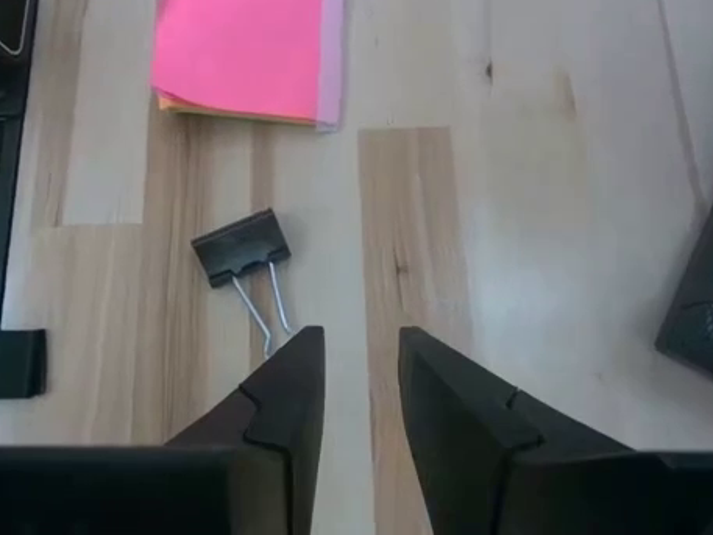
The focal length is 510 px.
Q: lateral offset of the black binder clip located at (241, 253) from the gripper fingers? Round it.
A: 0.04 m left
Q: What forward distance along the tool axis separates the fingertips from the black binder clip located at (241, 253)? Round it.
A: around 0.08 m
